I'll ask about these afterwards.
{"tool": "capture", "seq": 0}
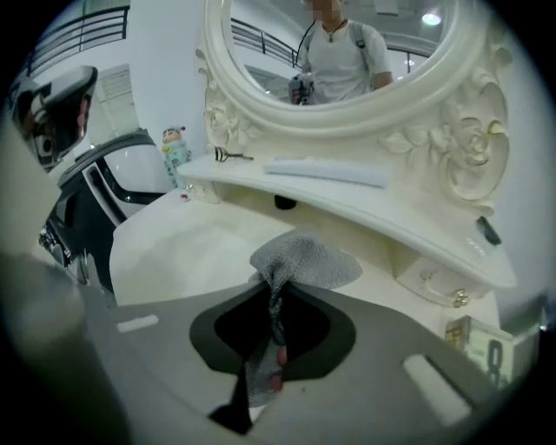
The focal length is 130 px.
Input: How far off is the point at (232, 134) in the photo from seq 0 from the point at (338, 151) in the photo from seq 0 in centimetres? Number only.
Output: 26
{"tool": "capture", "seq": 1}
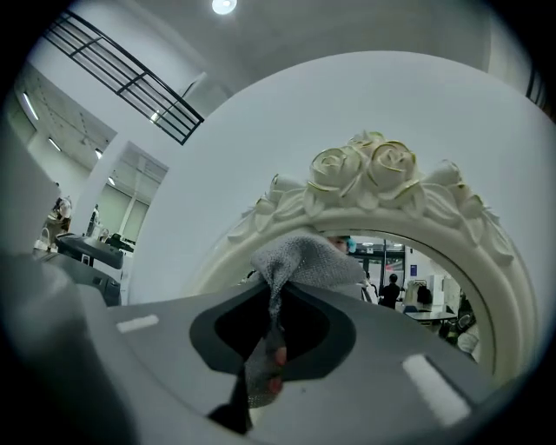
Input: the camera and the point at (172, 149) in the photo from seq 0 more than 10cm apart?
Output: Yes
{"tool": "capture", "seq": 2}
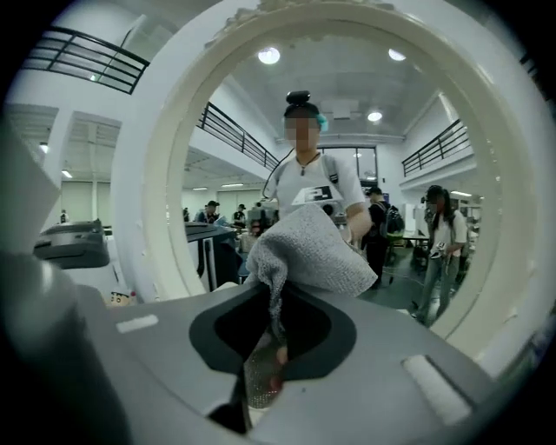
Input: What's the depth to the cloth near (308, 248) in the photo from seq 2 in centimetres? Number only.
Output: 9
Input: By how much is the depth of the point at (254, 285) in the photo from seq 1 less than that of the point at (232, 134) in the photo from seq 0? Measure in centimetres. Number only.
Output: 20
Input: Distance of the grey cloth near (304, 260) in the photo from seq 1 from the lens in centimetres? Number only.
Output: 10
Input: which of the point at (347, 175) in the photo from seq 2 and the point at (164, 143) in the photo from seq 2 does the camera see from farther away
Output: point at (347, 175) in the photo from seq 2
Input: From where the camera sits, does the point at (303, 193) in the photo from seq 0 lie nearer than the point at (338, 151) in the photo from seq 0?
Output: Yes
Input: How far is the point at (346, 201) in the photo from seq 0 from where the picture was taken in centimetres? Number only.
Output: 13
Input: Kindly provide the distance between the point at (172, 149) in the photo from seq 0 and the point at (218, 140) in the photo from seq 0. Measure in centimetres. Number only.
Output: 17
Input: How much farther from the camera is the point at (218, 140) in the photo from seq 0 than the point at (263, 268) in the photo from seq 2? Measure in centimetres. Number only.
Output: 23
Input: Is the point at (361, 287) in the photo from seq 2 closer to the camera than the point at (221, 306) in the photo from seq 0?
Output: No
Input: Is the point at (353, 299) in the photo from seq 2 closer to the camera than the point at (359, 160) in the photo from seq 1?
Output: Yes
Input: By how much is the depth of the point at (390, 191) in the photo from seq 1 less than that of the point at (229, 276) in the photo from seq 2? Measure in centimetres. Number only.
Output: 88
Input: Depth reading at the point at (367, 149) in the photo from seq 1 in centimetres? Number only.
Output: 9
